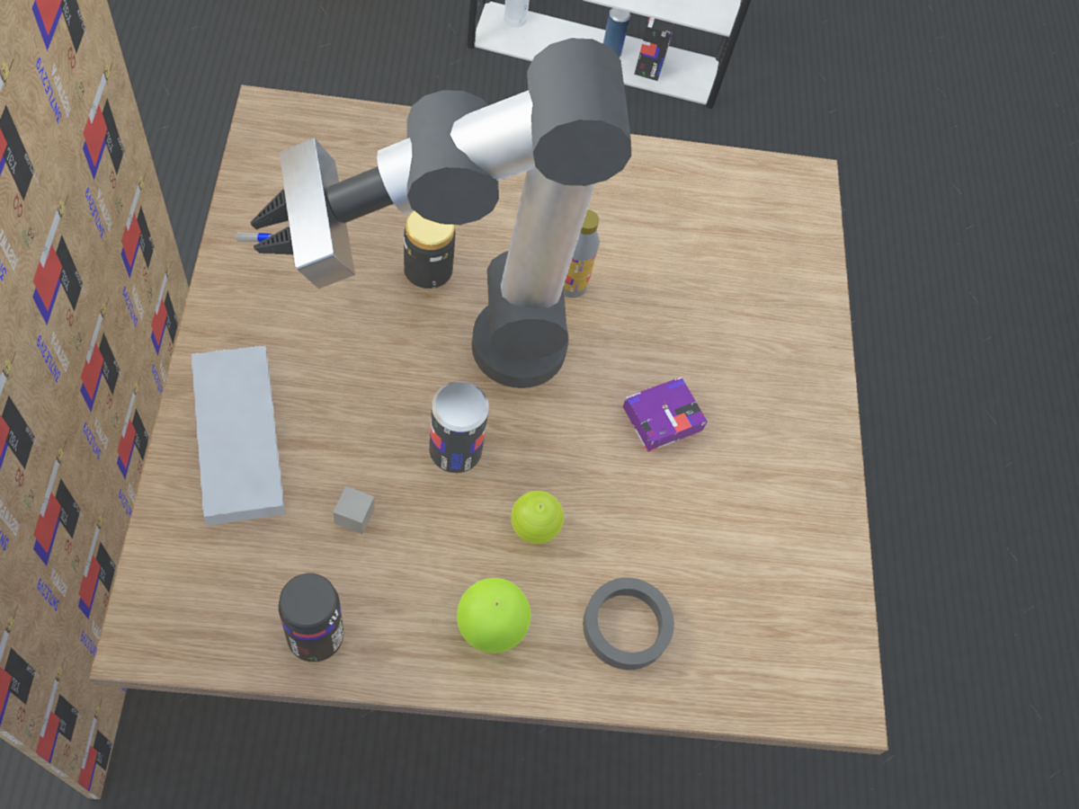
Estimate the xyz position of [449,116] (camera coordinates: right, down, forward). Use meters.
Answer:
(-0.093, -0.297, 1.155)

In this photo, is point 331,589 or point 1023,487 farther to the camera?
point 1023,487

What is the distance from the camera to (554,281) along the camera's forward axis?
128.9 centimetres

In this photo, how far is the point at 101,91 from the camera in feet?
5.072

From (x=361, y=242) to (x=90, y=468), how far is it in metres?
0.551

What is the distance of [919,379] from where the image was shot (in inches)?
99.23

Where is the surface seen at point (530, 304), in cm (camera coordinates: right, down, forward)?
(-1.0, -11.8, 132.3)

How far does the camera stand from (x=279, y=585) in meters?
1.291

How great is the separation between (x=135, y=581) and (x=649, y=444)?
0.632 meters

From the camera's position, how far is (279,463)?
1.349 meters

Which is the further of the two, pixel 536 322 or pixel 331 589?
pixel 536 322

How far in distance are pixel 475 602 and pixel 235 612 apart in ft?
0.910

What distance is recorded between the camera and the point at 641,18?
2.968m

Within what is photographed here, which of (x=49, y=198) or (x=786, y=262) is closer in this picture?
(x=49, y=198)

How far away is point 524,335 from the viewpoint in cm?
135.4

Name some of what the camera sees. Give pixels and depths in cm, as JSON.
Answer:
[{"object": "cube", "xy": [353, 510], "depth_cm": 130.7}, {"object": "box", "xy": [664, 413], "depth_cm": 142.5}]

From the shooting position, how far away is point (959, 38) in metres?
3.072

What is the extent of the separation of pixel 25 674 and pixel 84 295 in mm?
522
